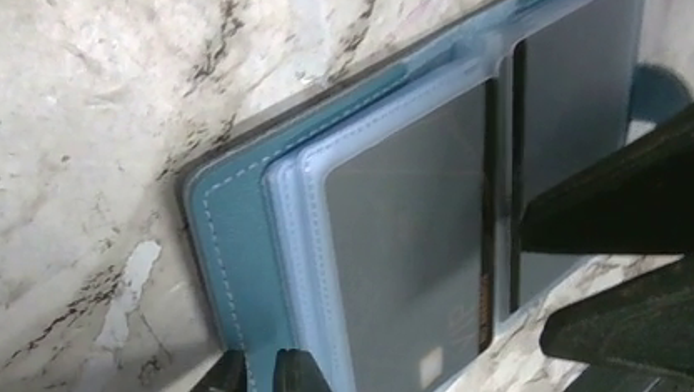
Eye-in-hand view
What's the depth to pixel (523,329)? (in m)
About 0.26m.
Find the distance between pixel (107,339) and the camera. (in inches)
Roughly 5in from the viewpoint.
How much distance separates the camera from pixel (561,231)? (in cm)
Estimated at 19cm.
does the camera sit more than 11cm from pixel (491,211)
Yes.
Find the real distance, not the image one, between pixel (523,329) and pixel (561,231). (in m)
~0.08m
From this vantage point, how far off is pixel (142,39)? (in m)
I'd estimate 0.12m.
